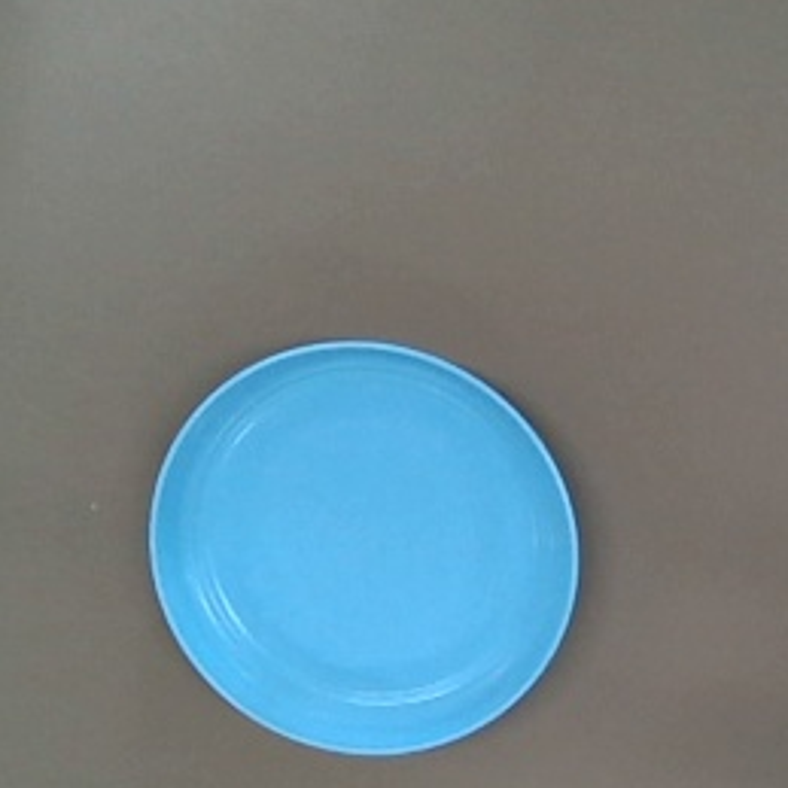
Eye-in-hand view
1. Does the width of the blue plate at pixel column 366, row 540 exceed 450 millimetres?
No
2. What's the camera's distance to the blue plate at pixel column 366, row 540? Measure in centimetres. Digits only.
55.9
